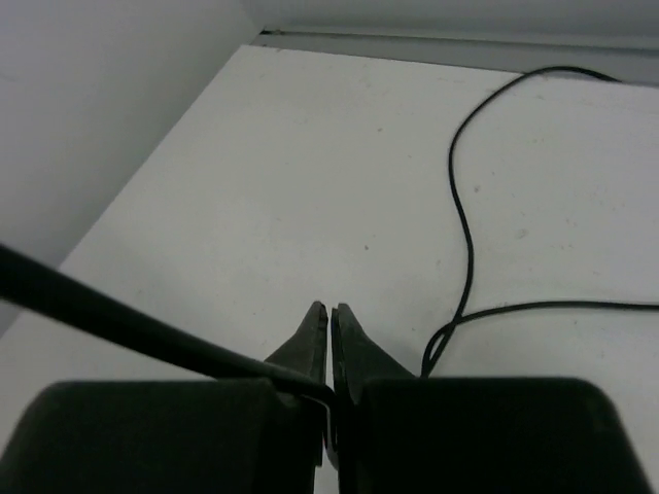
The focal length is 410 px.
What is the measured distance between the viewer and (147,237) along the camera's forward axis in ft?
1.376

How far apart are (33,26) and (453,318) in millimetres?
568

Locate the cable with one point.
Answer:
(124, 322)

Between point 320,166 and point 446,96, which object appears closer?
point 446,96

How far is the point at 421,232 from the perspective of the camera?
10.40 inches

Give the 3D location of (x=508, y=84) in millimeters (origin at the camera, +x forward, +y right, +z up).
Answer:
(288, 125, 118)

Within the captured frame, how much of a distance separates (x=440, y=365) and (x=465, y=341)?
1.9cm

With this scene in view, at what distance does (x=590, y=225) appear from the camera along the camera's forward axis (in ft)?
0.708

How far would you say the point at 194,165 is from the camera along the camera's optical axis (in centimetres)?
44.5

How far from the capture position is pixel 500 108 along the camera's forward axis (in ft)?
0.929

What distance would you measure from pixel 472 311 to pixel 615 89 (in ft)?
0.554

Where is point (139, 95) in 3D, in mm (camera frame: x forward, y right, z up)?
(565, -274, 218)

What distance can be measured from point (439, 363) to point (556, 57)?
241 millimetres

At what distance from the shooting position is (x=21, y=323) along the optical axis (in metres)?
0.459

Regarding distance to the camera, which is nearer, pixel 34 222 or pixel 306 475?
pixel 306 475

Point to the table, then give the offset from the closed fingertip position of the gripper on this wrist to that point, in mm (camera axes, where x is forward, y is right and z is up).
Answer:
(257, 185), offset (222, -68, 82)

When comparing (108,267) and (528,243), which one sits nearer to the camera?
(528,243)

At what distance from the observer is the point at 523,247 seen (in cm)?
22.7

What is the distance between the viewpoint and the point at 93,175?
56.5 cm
